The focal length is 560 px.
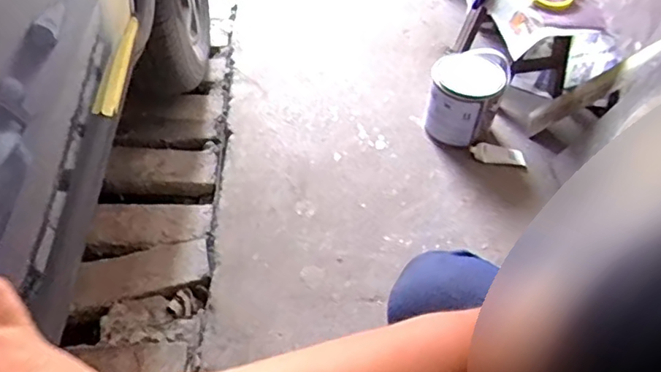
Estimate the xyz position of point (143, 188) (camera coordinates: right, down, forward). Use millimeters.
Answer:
(-447, 5, 1344)

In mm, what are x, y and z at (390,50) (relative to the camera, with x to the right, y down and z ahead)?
(176, -400, 1655)

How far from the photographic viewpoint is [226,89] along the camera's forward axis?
1.574 metres

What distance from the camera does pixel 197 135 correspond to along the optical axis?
146.4 cm

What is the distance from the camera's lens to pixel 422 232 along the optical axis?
1.181 meters

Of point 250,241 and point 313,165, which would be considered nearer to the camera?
point 250,241

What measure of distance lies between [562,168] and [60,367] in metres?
1.211

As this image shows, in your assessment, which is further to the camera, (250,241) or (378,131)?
(378,131)

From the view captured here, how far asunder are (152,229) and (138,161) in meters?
0.206

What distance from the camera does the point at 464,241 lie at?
3.806ft

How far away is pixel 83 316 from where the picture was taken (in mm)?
1079

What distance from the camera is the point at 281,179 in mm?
1273

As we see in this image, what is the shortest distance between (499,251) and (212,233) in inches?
23.44

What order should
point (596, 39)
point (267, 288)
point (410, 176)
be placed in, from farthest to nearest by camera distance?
point (596, 39), point (410, 176), point (267, 288)

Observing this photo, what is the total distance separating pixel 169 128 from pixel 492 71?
82.9 centimetres

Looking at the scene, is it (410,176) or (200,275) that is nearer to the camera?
(200,275)

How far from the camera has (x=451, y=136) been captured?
1335 millimetres

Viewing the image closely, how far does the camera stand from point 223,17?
6.013 ft

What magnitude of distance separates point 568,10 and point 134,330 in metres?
1.172

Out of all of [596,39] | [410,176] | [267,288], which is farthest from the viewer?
[596,39]

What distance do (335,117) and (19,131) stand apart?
745 mm

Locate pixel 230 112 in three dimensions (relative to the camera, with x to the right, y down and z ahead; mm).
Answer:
(-262, -191, 1472)

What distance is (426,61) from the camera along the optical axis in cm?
162.7
